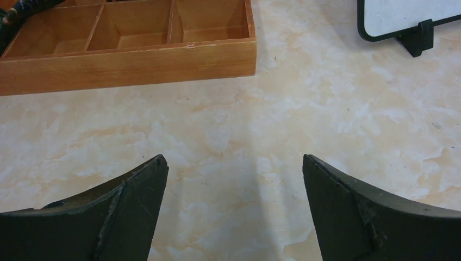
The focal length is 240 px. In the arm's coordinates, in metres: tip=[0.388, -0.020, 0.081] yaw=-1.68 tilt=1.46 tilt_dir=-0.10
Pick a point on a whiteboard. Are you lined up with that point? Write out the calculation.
Whiteboard: pixel (391, 16)
Spot straight below the gripper: (239, 193)
Gap right in the image ≈ 0.169 m
Gap up in the image ≈ 0.176 m
Image right, in the arm's axes = (cos(yaw), sin(yaw)) = (cos(-1.68), sin(-1.68)) = (-0.109, -0.994)
Image up, in the arm's axes = (-sin(yaw), cos(yaw)) = (0.994, -0.109)
Move = gap right * image right + gap up * image up = 0.169 * (-0.109, -0.994) + 0.176 * (0.994, -0.109) = (0.157, -0.187) m
Goal = tip + move = (0.388, -0.020) + (0.157, -0.187) = (0.545, -0.207) m
Distance to move = sqrt(0.157^2 + (-0.187)^2) = 0.244 m
Lined up (within 0.02 m)? 0.244 >= 0.02, so no
